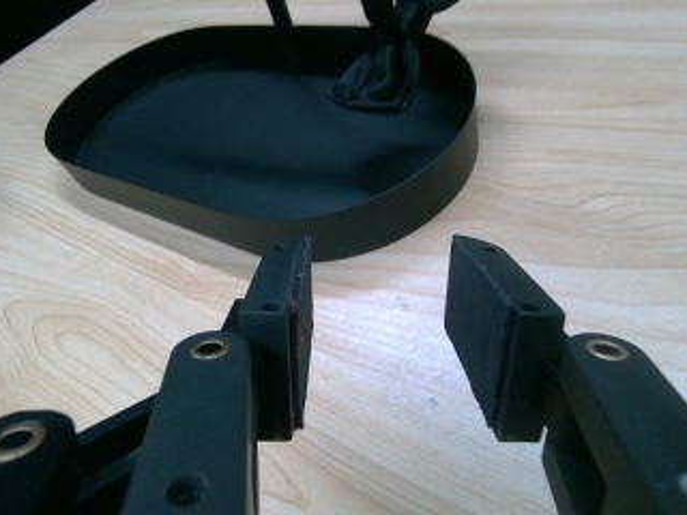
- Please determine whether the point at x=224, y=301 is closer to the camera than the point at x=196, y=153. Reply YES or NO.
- YES.
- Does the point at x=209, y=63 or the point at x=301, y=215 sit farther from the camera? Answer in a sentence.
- When the point at x=209, y=63 and the point at x=301, y=215 are compared by camera distance, the farther is the point at x=209, y=63.
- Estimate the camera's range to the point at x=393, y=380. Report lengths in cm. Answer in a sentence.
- Seen from the camera, the point at x=393, y=380 lies at a depth of 16.8 centimeters.
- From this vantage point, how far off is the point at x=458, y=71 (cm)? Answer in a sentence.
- The depth of the point at x=458, y=71 is 24.2 centimeters.
